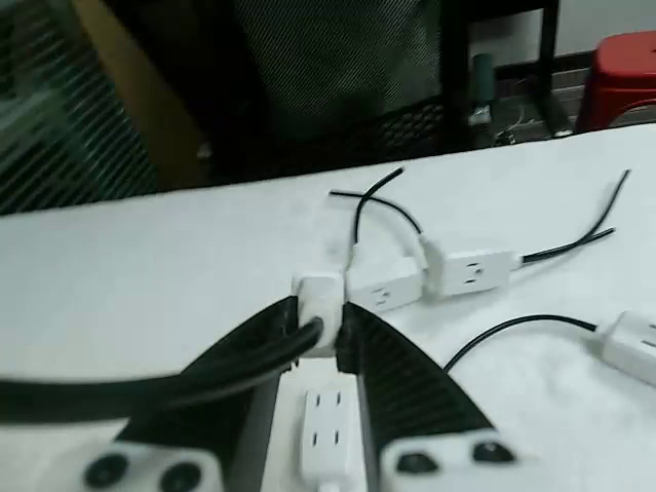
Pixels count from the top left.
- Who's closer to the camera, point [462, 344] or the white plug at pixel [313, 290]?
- the white plug at pixel [313, 290]
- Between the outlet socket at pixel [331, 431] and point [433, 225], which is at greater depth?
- point [433, 225]
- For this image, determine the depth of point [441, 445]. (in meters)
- approximately 0.080 meters
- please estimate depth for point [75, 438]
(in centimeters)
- approximately 30.2 centimeters
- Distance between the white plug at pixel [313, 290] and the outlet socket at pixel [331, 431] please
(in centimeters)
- approximately 13.7 centimeters
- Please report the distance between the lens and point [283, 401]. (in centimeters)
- approximately 28.5 centimeters
